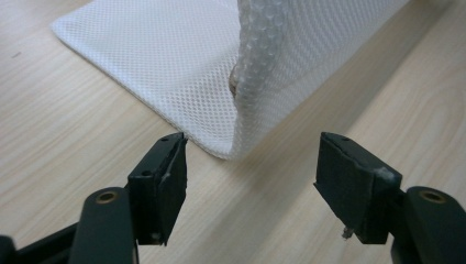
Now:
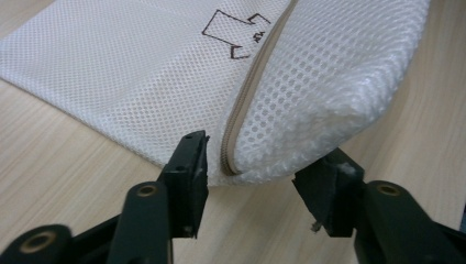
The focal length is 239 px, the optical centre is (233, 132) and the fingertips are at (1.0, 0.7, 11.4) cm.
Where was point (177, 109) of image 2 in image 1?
[231, 103]
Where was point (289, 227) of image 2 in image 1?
[334, 226]
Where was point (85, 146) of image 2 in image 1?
[140, 122]
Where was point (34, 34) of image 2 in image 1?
[102, 11]
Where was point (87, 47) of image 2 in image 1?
[150, 31]
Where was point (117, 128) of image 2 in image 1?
[174, 111]
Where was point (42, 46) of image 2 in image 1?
[108, 23]
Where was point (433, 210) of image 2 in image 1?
out of view
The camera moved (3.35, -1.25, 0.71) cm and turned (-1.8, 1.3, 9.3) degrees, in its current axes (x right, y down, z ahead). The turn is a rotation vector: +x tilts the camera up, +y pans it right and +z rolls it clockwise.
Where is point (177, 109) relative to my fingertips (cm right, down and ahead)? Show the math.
In image 1: (231, 103)
Lens distortion: small
Without the rotation = (231, 103) rotated by (1.8, -1.3, -9.3) degrees = (220, 97)
Parallax in x = 220 - 177 = 43 px
Pixels from centre = 220 - 233 = -13 px
Depth = (focal length * move right - pixels from centre * move ahead) / parallax = (239 * 3.35 - (-13) * 0.71) / 43 = (800.65 - (-9.23)) / 43 = 809.88 / 43 = 18.8 cm
Right of the camera = (x - centre x) * depth / focal length = (177 - 233) * 18.8 / 239 = -4.4 cm
Down from the camera = (y - centre y) * depth / focal length = (109 - 132) * 18.8 / 239 = -1.8 cm
From the fingertips = (right, down, depth) - fingertips = (-4.4, -1.8, 18.8) - (1.0, 0.7, 11.4) = (-5.4, -2.5, 7.4) cm
If I closed now, would that point be between the fingertips? no
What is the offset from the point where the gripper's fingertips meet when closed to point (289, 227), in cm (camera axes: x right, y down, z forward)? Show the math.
In image 1: (334, 226)
Lens distortion: small
Without the rotation = (334, 226) rotated by (1.8, -1.3, -9.3) degrees = (340, 200)
Parallax in x = 340 - 289 = 51 px
Pixels from centre = 340 - 233 = 107 px
Depth = (focal length * move right - pixels from centre * move ahead) / parallax = (239 * 3.35 - 107 * 0.71) / 51 = (800.65 - 75.97) / 51 = 724.68 / 51 = 14.2 cm
Right of the camera = (x - centre x) * depth / focal length = (289 - 233) * 14.2 / 239 = 3.3 cm
Down from the camera = (y - centre y) * depth / focal length = (227 - 132) * 14.2 / 239 = 5.6 cm
From the fingertips = (right, down, depth) - fingertips = (3.3, 5.6, 14.2) - (1.0, 0.7, 11.4) = (2.3, 4.9, 2.8) cm
If I closed now, would that point be between the fingertips? no
